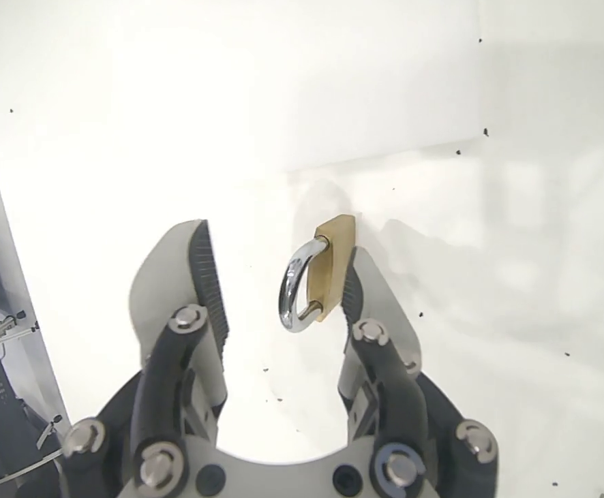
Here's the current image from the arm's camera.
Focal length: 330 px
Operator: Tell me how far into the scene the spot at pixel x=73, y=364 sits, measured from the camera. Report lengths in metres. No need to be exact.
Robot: 0.36
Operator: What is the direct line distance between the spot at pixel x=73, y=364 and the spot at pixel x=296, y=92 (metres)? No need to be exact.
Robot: 0.40
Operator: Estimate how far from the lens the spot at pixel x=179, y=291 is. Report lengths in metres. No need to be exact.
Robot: 0.10
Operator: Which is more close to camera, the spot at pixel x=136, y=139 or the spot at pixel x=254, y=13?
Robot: spot at pixel x=254, y=13
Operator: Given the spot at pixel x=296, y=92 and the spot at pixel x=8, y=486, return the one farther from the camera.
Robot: spot at pixel x=8, y=486
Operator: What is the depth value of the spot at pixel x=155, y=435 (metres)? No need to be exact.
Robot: 0.06
